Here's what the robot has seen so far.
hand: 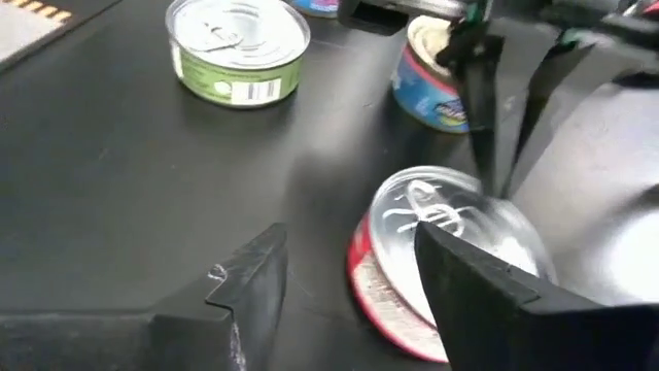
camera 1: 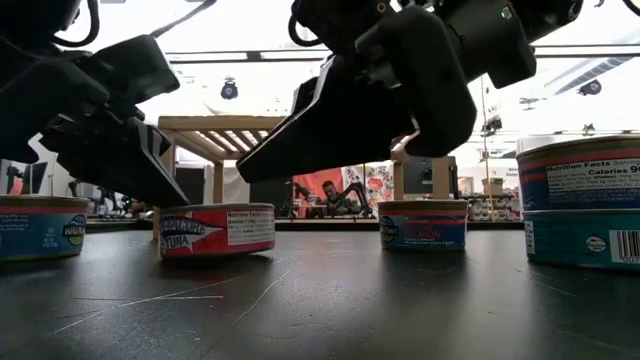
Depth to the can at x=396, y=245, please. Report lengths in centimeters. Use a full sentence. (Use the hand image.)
From the lens, the can at x=396, y=245 is about 14.4 centimeters away.
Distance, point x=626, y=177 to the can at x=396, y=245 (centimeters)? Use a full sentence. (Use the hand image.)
The Euclidean distance from point x=626, y=177 to the can at x=396, y=245 measures 24.3 centimeters.
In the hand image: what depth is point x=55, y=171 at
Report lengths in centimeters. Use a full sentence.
The depth of point x=55, y=171 is 16.4 centimeters.
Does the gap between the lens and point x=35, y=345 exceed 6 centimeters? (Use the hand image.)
no
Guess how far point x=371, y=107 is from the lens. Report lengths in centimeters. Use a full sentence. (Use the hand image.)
The camera's distance to point x=371, y=107 comes out to 24.4 centimeters.
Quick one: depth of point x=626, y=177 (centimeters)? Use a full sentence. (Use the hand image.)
The camera is separated from point x=626, y=177 by 26.4 centimeters.
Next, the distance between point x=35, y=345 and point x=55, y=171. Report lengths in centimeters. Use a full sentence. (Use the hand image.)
distance from point x=35, y=345 to point x=55, y=171 is roughly 16.7 centimeters
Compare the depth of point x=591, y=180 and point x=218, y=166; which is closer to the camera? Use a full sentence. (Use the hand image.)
Of point x=591, y=180 and point x=218, y=166, the one in front from the camera's view is point x=218, y=166.
